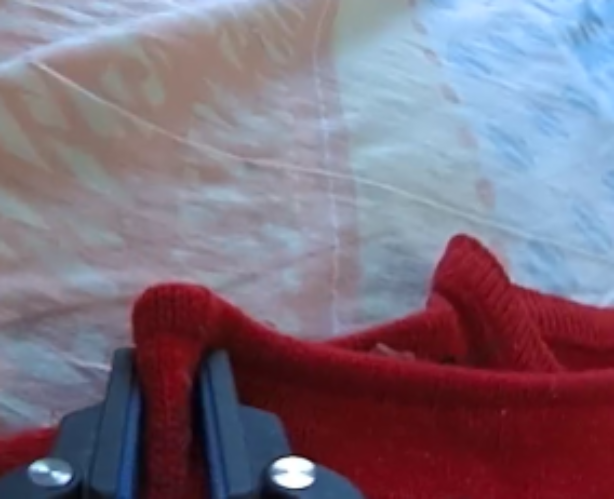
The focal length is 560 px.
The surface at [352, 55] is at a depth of 245 mm.
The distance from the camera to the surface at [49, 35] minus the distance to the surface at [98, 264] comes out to 23 mm.
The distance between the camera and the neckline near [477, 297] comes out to 161 mm.
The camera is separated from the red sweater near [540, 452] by 142 mm.
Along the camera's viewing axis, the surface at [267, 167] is 176 mm out.
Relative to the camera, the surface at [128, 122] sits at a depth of 155 mm.
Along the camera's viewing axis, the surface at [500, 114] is 272 mm out.
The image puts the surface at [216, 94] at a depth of 183 mm.
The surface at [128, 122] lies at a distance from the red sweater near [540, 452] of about 155 mm.
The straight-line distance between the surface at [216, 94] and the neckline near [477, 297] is 108 mm.
